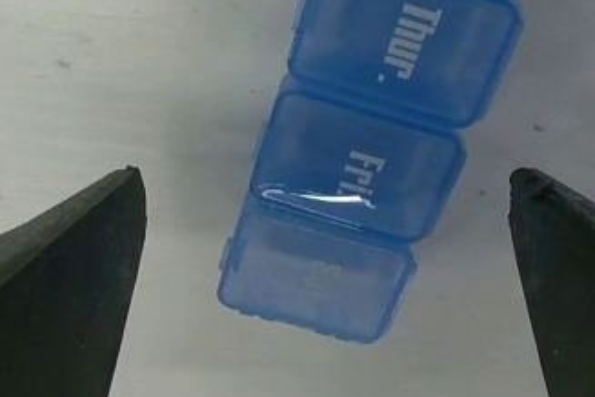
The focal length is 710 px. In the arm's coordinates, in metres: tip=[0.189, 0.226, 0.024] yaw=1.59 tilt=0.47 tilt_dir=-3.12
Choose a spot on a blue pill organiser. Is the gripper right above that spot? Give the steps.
Blue pill organiser: pixel (393, 37)
Spot straight below the gripper: (326, 182)
Offset right in the image ≈ 0.013 m
Offset up in the image ≈ 0.034 m
Image right, in the arm's axes = (cos(yaw), sin(yaw)) = (cos(1.59), sin(1.59)) = (-0.019, 1.000)
Image up, in the arm's axes = (-sin(yaw), cos(yaw)) = (-1.000, -0.019)
Move = offset right × image right + offset up × image up = 0.013 × (-0.019, 1.000) + 0.034 × (-1.000, -0.019) = (-0.034, 0.012) m
Target = tip + move = (0.189, 0.226) + (-0.034, 0.012) = (0.155, 0.238) m
Distance to move = √((-0.034)² + 0.012²) = 0.036 m
Lined up (within 0.02 m)? 0.036 ≥ 0.02, so no
